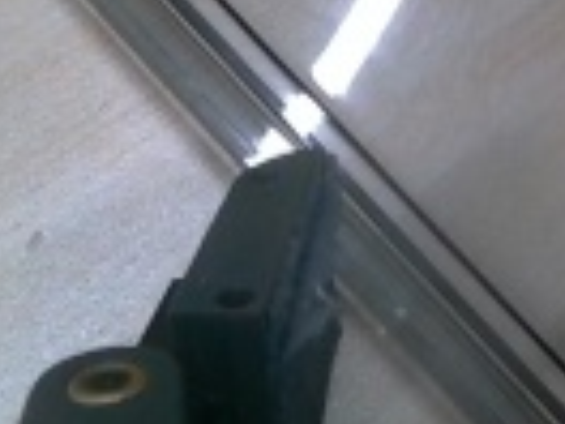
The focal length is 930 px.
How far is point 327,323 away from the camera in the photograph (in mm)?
101

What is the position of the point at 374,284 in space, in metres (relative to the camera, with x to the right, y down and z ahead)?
(0.012, 0.009, 0.114)

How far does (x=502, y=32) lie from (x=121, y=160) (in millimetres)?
56

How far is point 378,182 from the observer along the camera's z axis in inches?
4.67

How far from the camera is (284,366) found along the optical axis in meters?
0.073

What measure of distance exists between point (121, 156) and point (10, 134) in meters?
0.013

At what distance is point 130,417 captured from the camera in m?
0.066

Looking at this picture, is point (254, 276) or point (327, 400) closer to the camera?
point (254, 276)

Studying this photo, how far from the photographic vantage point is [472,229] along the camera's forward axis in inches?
4.65

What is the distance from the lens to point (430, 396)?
0.110 metres

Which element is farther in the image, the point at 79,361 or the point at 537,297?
the point at 537,297

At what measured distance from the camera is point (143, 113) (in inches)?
4.63

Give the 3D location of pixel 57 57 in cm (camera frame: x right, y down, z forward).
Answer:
(-2.7, -1.9, 11.8)

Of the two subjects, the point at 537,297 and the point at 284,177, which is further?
the point at 537,297

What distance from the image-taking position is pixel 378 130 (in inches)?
4.77

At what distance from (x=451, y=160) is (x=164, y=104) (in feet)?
0.124

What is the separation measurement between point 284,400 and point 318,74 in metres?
0.060

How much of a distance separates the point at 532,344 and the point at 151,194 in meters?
0.050

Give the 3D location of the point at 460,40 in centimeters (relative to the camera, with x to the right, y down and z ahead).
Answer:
(2.5, -2.4, 12.8)

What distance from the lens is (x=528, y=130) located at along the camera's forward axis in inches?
4.90

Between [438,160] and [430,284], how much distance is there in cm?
1.7
